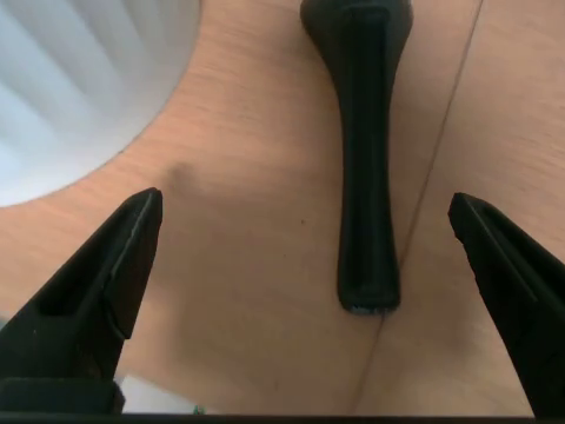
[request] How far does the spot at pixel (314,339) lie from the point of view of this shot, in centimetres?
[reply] 14.7 centimetres.
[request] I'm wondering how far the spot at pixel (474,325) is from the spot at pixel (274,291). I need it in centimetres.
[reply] 7.8 centimetres.
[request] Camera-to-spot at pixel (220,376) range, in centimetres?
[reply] 14.4 centimetres.
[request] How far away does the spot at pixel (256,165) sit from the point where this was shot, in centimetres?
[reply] 16.7 centimetres.
